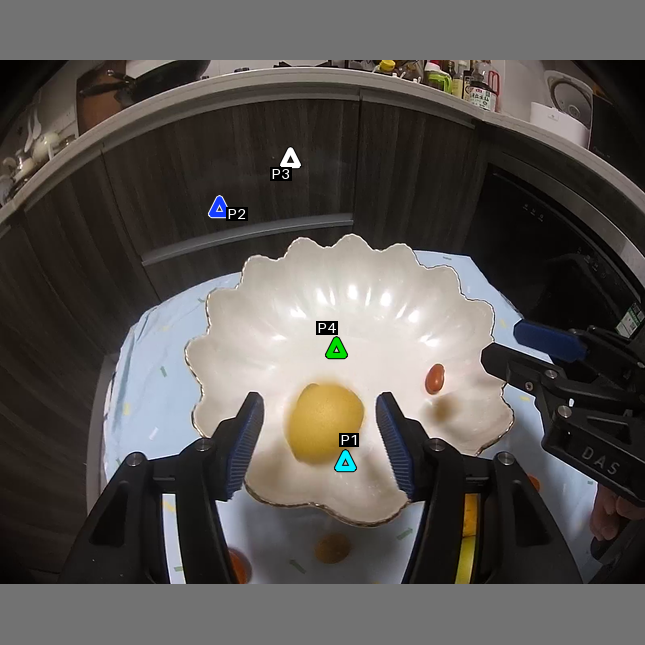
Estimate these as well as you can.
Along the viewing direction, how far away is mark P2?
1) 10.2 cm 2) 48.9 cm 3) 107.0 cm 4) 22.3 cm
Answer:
2
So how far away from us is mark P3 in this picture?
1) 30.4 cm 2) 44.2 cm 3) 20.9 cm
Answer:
2
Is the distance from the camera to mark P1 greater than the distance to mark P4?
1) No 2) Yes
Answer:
1
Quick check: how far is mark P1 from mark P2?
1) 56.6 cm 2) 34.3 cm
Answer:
1
